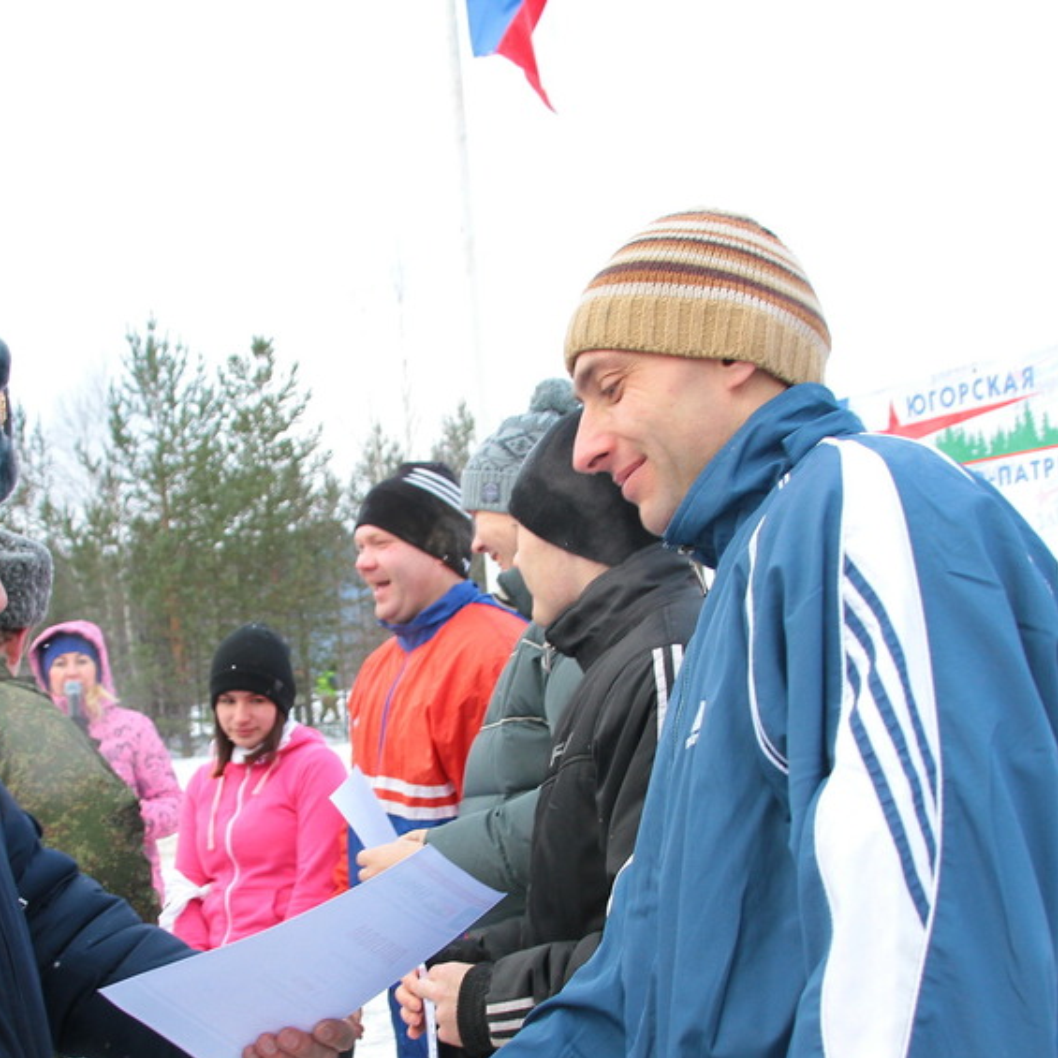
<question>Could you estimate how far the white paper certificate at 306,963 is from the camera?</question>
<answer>55.1 in</answer>
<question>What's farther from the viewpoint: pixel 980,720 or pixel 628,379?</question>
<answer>pixel 628,379</answer>
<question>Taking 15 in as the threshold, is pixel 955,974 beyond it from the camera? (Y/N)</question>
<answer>Y</answer>
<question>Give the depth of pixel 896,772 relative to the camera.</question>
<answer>36.4 in</answer>
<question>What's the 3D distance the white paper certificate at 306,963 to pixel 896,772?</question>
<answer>25.3 in</answer>
